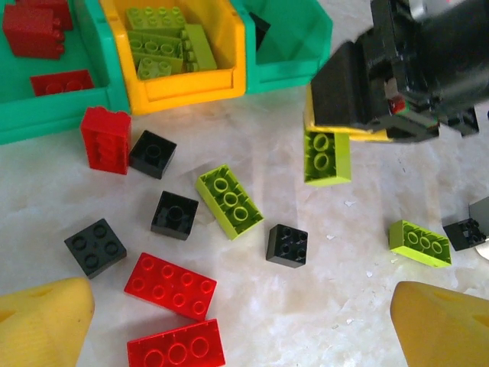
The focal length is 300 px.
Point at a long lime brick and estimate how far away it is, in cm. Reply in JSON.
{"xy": [237, 214], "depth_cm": 27.5}
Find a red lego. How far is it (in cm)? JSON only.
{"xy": [165, 284], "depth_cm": 22.7}
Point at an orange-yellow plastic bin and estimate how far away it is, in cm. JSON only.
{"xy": [180, 89], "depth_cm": 28.2}
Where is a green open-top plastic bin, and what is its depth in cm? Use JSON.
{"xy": [27, 116], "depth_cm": 22.8}
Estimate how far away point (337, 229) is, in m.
0.320
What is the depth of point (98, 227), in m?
0.229
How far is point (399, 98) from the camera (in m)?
0.159
